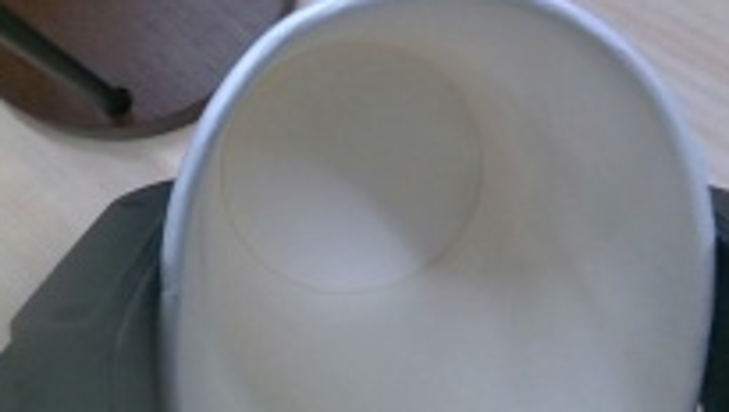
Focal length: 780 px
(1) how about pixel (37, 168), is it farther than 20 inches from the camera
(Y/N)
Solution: N
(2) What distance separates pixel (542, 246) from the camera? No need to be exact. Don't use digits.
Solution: five inches
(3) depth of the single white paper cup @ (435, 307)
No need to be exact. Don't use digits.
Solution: six inches
